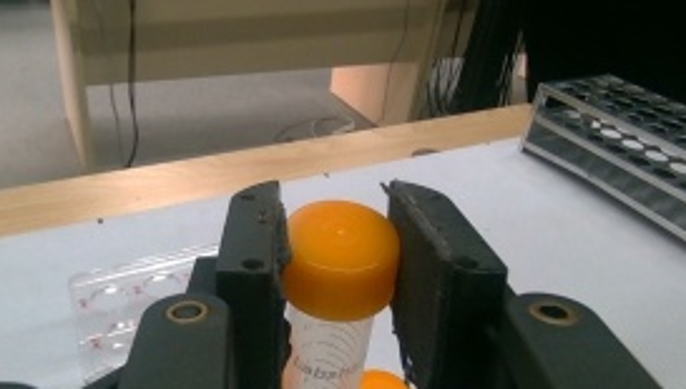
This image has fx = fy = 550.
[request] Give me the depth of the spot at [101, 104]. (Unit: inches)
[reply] 59 inches, roughly.
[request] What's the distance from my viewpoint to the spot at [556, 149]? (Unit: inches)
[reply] It's about 22 inches away.
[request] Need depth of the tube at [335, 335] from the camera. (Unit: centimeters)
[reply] It's roughly 10 centimeters from the lens.
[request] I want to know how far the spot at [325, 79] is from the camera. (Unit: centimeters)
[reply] About 263 centimeters from the camera.
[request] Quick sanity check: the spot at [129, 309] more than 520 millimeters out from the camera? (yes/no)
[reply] No
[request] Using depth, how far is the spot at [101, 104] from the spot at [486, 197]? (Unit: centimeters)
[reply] It comes to 131 centimeters.
